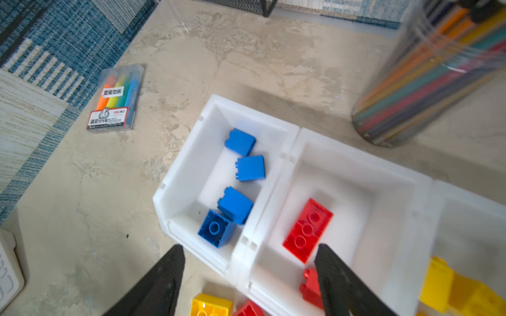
In the wrist camera image, does the red lego near (315, 216) need to be moved right or left to be at the small blue lego near (239, 143)? left
The small blue lego near (239, 143) stays where it is. Does the red lego near (315, 216) need to move up or down in the image to get there? up
